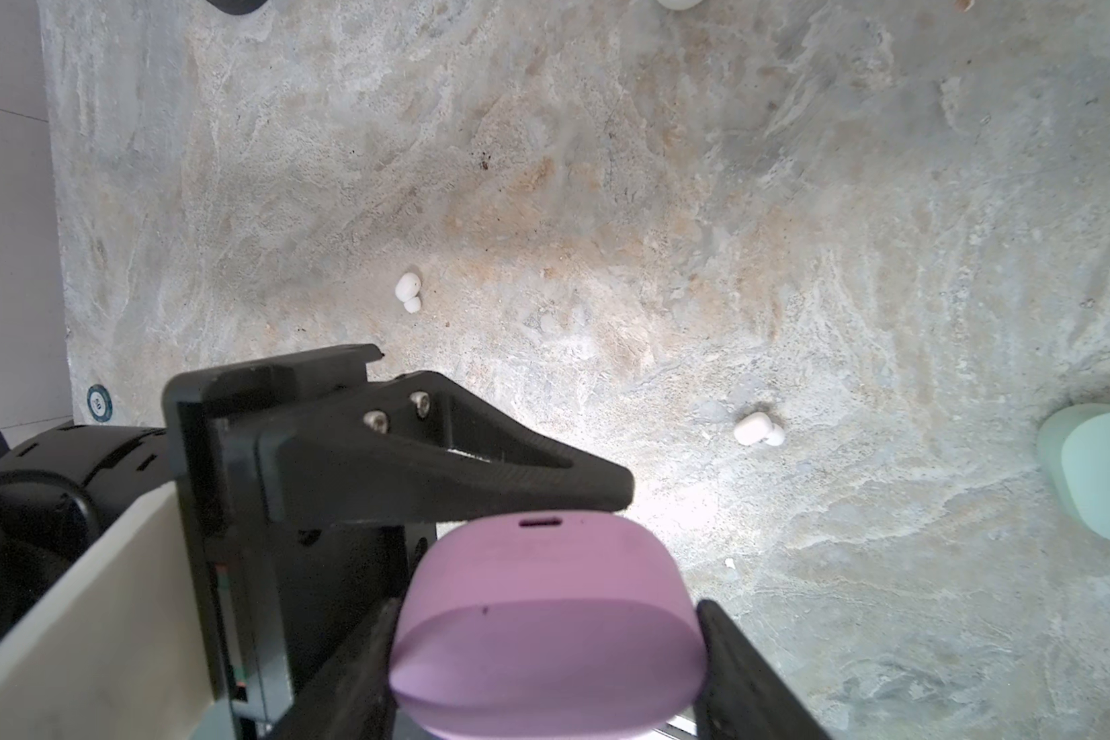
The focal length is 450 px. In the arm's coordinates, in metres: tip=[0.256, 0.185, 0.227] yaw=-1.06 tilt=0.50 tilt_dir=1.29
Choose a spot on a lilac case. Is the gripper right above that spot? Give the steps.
Lilac case: pixel (545, 605)
Going straight down, the gripper lands at: (543, 619)
Gap right in the picture ≈ 0.006 m
Gap up in the picture ≈ 0.015 m
Picture right, in the arm's axes = (cos(yaw), sin(yaw)) = (cos(-1.06), sin(-1.06)) = (0.489, -0.872)
Picture up, in the arm's axes = (-sin(yaw), cos(yaw)) = (0.872, 0.489)
Move = gap right × picture right + gap up × picture up = 0.006 × (0.489, -0.872) + 0.015 × (0.872, 0.489) = (0.016, 0.002) m
Goal = tip + move = (0.256, 0.185) + (0.016, 0.002) = (0.272, 0.187) m
Distance to move = √(0.016² + 0.002²) = 0.016 m
Lined up (within 0.02 m)? 0.016 < 0.02, so yes
